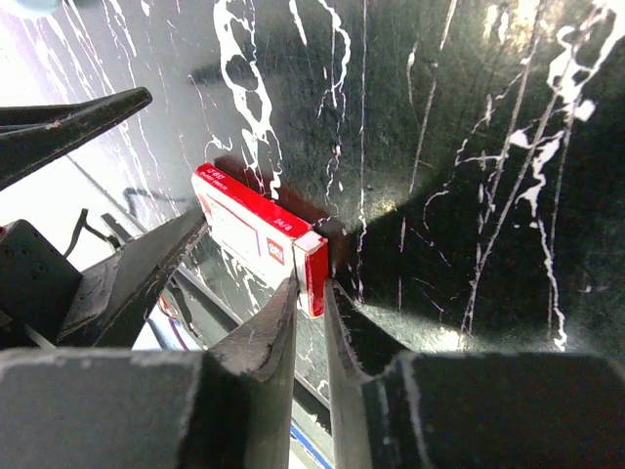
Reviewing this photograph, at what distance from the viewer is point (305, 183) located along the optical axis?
12.9 centimetres

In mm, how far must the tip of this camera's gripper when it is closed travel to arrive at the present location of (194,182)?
73

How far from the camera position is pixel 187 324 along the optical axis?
16.42 inches

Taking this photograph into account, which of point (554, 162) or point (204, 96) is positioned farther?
point (204, 96)

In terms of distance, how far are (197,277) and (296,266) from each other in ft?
0.627

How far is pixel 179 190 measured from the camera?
233 mm

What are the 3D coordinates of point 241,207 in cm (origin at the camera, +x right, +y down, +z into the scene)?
(-2.9, -1.2, 14.9)

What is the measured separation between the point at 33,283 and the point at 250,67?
0.131m

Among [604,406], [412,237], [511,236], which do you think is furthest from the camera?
[412,237]

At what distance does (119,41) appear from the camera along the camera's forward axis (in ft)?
0.613

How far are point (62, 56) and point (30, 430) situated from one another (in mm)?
332

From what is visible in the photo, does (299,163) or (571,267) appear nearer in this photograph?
(571,267)

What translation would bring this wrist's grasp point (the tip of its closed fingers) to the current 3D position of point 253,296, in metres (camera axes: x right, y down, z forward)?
(-0.036, 0.015, 0.081)

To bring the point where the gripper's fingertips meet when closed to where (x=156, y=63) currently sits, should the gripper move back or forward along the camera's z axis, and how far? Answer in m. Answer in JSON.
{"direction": "forward", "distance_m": 0.019}

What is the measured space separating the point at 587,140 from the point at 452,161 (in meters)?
0.026

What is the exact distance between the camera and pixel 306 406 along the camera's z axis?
10.47 inches

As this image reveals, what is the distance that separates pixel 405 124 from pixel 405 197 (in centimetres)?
2.0

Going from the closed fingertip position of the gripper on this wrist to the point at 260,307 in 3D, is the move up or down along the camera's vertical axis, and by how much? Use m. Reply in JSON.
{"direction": "down", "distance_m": 0.022}

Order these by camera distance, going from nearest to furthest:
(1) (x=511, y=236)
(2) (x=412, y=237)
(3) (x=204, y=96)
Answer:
(1) (x=511, y=236) → (2) (x=412, y=237) → (3) (x=204, y=96)

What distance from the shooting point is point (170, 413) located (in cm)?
3.1

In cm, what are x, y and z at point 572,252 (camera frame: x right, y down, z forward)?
(5.0, 0.3, 7.4)

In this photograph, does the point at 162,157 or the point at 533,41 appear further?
the point at 162,157

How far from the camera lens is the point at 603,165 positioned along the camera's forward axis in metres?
0.063

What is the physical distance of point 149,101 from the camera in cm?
15.8

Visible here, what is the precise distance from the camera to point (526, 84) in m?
0.065

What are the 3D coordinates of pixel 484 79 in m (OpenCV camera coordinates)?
(0.031, -0.029, 0.070)

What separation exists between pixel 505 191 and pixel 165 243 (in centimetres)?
15.0
